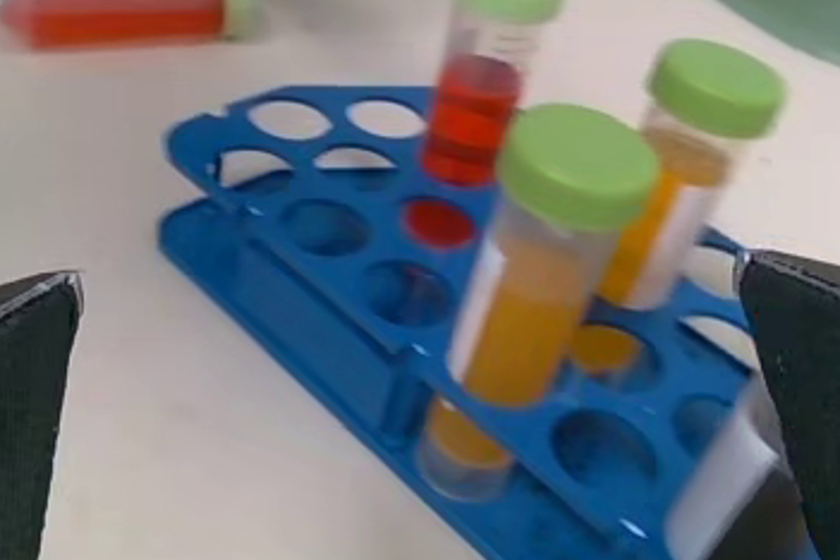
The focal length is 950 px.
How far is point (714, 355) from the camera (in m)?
0.275
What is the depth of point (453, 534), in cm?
25.5
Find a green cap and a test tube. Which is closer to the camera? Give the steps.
Green cap: pixel (573, 163), depth: about 19.5 cm
Test tube: pixel (716, 101), depth: about 23.3 cm
Comparison: 19.5 < 23.3
Closer: green cap
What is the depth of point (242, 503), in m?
0.252
